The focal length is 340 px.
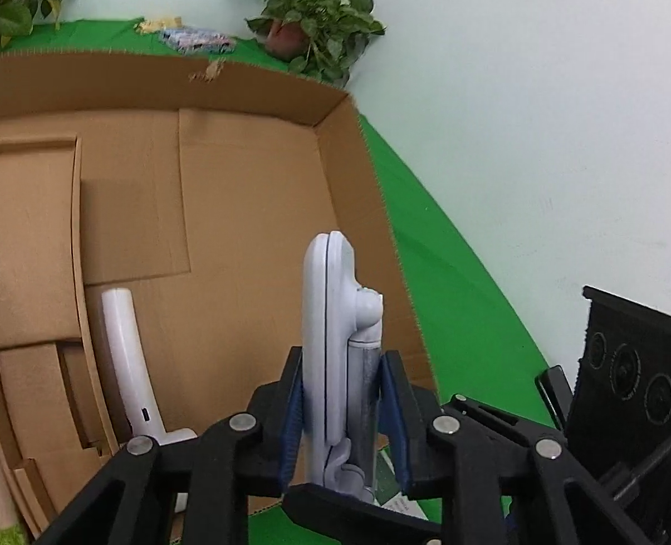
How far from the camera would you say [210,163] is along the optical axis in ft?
0.963

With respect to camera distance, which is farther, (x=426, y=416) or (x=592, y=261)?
(x=592, y=261)

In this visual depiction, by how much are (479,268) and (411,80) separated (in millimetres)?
469

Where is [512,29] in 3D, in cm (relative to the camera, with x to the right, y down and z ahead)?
(35.3, -48.4, 48.4)

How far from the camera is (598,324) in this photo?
0.342 ft

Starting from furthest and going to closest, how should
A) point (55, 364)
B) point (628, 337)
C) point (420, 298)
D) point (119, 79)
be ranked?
point (420, 298) > point (119, 79) > point (55, 364) > point (628, 337)

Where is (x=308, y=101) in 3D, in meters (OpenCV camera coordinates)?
(-0.030, -0.187, 0.340)

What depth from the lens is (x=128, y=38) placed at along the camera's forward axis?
563 millimetres

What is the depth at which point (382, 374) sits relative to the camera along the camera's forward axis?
4.36 inches

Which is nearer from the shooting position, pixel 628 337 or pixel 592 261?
pixel 628 337

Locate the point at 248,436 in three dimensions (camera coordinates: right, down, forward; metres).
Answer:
(-0.021, 0.039, 0.074)

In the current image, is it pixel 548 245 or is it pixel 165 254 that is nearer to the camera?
pixel 165 254

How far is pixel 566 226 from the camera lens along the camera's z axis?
0.506 metres

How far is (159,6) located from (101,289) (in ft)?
3.061

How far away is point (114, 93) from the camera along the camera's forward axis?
22.4cm

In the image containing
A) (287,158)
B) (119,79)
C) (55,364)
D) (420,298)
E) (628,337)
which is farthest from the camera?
(420,298)

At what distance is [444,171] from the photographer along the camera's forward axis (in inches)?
27.33

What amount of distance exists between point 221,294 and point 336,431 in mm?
195

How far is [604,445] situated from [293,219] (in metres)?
0.311

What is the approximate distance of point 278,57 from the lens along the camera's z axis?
2.667 ft

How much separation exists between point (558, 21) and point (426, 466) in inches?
28.85

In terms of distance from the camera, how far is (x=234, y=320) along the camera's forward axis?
0.889 ft

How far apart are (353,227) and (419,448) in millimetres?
293
